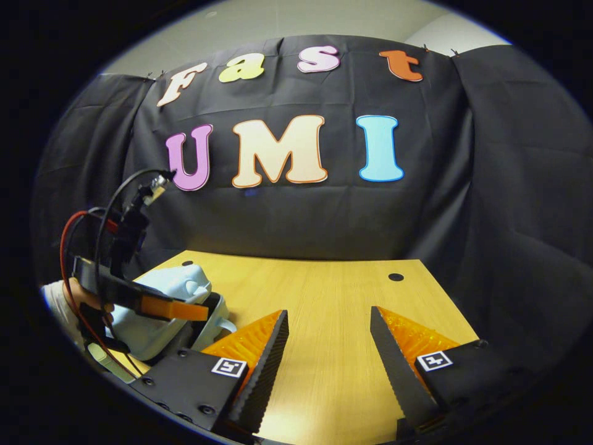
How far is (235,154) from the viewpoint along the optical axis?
0.745 m

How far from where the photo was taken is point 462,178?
2.088 ft

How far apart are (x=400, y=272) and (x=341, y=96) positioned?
0.853 metres

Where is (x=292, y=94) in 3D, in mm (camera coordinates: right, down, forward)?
(-43, -623, 687)

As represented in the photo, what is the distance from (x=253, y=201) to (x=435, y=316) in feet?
2.558

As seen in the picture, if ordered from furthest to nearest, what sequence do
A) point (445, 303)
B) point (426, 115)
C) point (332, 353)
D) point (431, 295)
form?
point (426, 115)
point (431, 295)
point (445, 303)
point (332, 353)

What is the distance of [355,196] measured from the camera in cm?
72.7

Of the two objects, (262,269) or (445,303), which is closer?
(445,303)

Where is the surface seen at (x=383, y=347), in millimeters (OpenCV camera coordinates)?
(54, 94, 96)

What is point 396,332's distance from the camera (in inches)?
3.67

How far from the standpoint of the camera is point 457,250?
0.707 metres

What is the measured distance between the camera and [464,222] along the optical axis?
0.675 m

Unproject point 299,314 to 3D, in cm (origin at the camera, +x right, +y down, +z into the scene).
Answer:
(0.0, 28.3, 48.8)

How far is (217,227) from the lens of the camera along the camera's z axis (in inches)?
32.89

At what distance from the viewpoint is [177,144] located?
753 mm

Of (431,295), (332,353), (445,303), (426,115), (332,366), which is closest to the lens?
(332,366)

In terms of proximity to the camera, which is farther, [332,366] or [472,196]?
[472,196]

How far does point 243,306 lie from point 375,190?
657 mm

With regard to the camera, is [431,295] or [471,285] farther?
[471,285]

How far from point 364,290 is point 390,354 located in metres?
0.536

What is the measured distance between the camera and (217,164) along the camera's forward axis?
2.497 ft

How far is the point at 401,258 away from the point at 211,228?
863 millimetres
